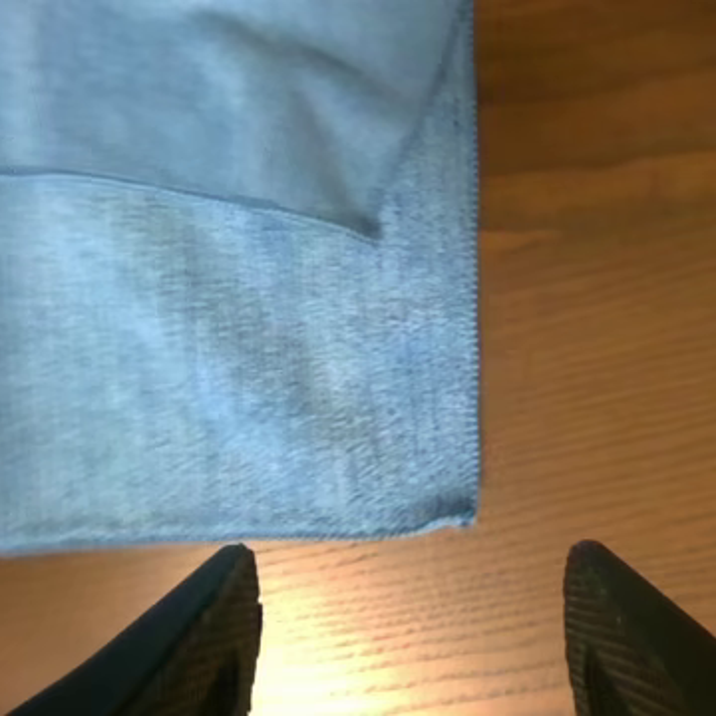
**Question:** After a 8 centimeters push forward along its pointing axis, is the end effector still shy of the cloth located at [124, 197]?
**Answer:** yes

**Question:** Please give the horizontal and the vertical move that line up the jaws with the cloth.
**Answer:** left 9.9 centimeters, up 2.8 centimeters

